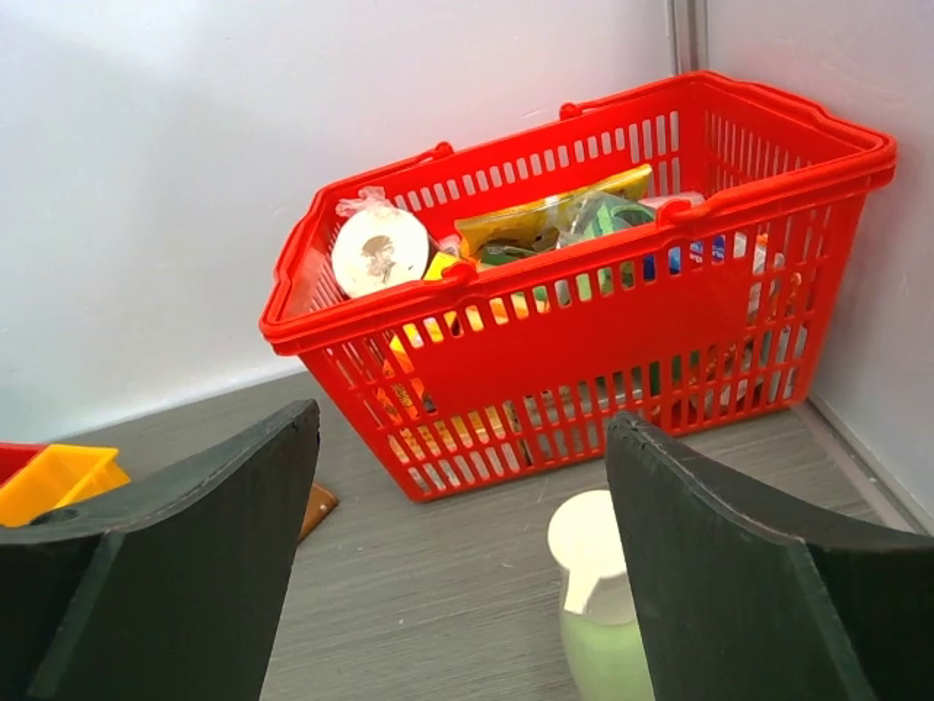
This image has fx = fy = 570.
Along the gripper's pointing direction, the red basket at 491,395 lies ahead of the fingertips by eighteen centimetres.
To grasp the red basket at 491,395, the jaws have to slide right.
